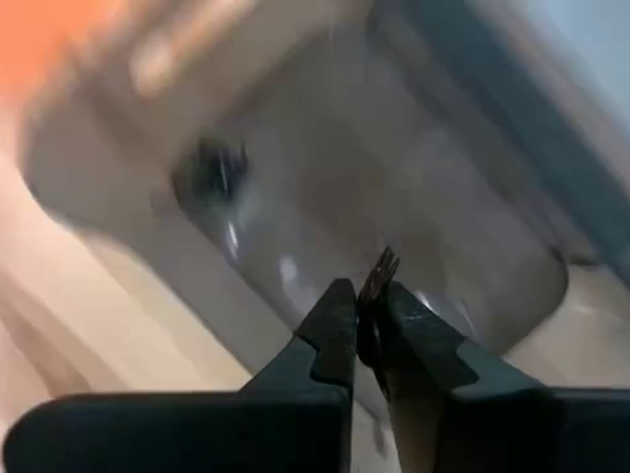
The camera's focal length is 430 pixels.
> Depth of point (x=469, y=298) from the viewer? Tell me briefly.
8.2 inches from the camera.
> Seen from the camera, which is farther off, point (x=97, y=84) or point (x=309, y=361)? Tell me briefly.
The more distant is point (x=97, y=84).
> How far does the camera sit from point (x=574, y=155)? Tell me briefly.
Somewhere near 7.8 inches.
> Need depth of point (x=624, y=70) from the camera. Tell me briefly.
Estimated at 7.8 inches.
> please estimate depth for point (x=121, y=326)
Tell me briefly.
Maybe 8.2 inches.
